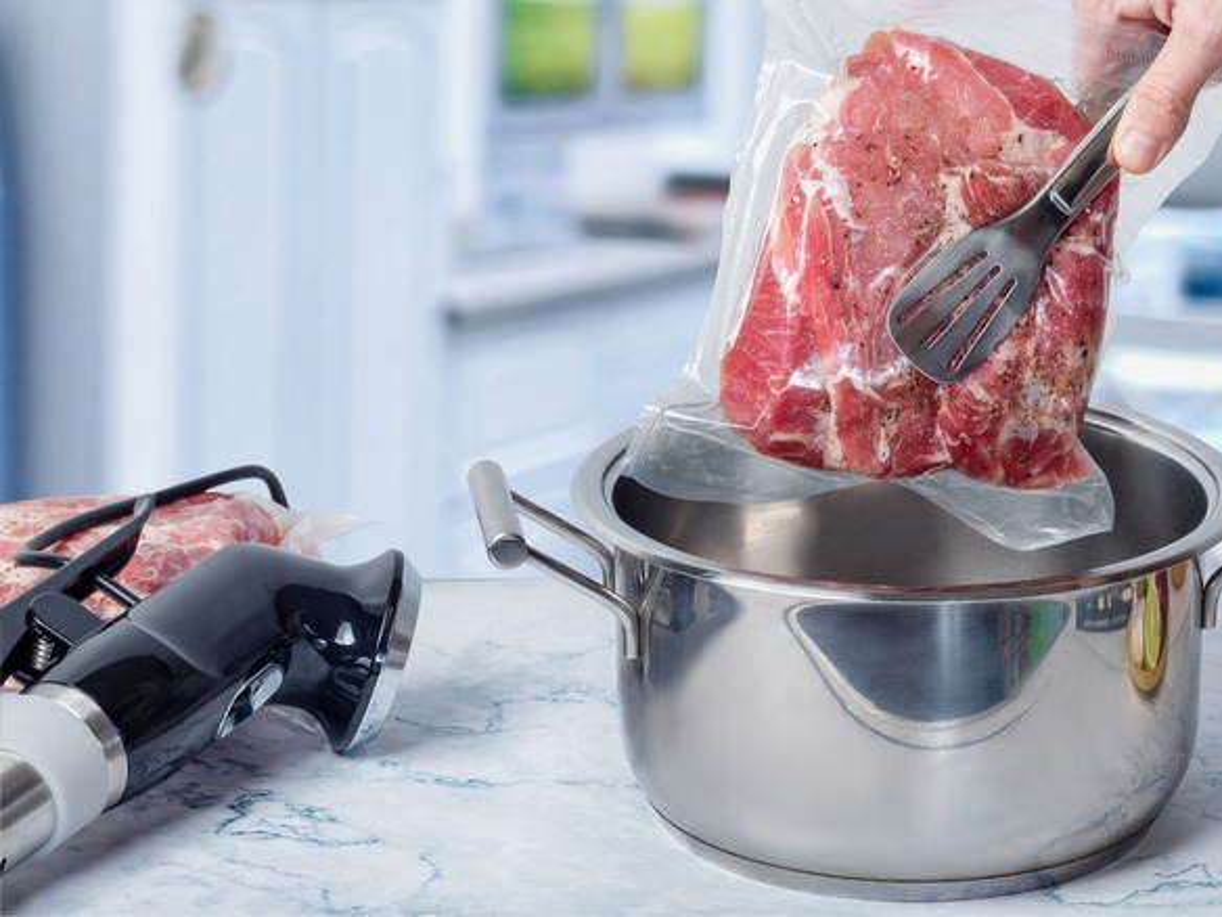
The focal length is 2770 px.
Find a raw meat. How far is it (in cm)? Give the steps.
Position in the image: (871, 241)
Opposite edges: (892, 476), (942, 45)
Apparent span = √((942 - 892)² + (476 - 45)²) = 434 px
Physical span ≈ 15.4 cm
Depth = focal length × physical span / apparent span = 2770 × 15.4 / 434 = 98.3 cm
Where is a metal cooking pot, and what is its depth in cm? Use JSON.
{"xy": [911, 664], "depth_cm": 88.5}
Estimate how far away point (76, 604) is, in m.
0.972
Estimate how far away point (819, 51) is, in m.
1.000
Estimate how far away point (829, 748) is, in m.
0.897
